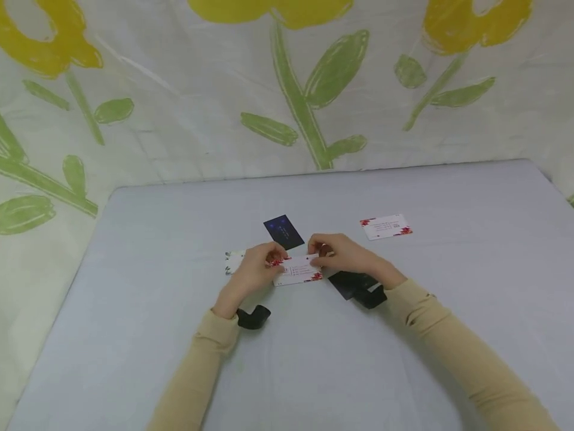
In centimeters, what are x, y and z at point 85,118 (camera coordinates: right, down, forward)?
(-37.2, -19.9, 49.4)

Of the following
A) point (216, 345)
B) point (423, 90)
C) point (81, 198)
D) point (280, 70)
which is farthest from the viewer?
point (81, 198)

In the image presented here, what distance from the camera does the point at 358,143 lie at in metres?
0.580

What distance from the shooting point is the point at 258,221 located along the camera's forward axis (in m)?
0.609

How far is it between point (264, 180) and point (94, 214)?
0.398 m

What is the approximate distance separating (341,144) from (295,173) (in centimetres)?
14.2

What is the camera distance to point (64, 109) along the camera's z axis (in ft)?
1.551

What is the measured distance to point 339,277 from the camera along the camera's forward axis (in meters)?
0.527

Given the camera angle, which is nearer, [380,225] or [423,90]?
[423,90]

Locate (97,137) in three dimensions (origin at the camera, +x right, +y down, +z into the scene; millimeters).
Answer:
(-376, -171, 534)

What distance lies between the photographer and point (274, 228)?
597 mm

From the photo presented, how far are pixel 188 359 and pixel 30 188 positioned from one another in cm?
41.1

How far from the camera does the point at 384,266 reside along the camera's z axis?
17.22 inches

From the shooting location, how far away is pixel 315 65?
0.431 metres

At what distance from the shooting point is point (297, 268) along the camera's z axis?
1.692ft

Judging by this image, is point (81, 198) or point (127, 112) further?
point (81, 198)

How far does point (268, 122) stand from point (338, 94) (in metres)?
0.133

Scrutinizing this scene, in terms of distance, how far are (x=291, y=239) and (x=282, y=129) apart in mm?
238

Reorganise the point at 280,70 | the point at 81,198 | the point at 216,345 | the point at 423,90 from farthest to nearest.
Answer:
the point at 81,198 > the point at 423,90 > the point at 280,70 > the point at 216,345

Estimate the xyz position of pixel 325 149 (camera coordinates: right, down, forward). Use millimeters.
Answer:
(80, -153, 605)

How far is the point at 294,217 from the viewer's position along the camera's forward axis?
2.015 ft

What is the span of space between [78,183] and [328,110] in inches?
21.09

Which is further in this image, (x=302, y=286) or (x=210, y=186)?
(x=210, y=186)
